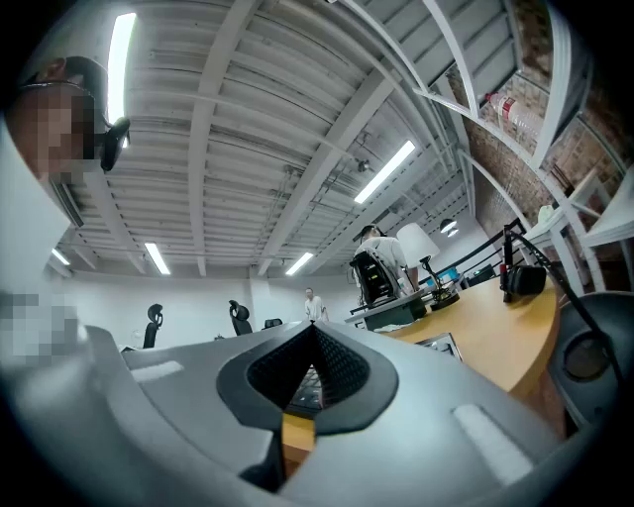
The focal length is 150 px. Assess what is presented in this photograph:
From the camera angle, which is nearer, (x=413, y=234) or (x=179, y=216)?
(x=413, y=234)

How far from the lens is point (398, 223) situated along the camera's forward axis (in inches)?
165.23

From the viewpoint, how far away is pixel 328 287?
5.373 meters

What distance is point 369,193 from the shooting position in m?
2.153

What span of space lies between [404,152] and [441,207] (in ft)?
11.668

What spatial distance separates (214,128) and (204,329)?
13.801 feet

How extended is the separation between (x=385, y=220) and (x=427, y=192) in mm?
1375

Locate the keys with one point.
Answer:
(310, 385)

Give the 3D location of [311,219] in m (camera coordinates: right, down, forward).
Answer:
(-0.103, -0.688, 3.277)

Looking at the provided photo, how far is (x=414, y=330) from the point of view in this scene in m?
0.403

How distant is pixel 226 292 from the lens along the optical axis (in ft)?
12.100

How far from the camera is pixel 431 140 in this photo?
1.707m

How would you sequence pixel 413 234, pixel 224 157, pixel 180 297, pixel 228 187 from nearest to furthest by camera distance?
pixel 413 234 → pixel 224 157 → pixel 228 187 → pixel 180 297

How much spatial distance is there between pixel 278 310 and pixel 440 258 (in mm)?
5344

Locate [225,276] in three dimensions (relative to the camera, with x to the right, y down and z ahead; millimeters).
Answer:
(-2585, 758, 3851)

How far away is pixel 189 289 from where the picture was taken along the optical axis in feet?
10.539

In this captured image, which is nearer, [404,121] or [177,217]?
[404,121]

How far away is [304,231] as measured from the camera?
11.750ft
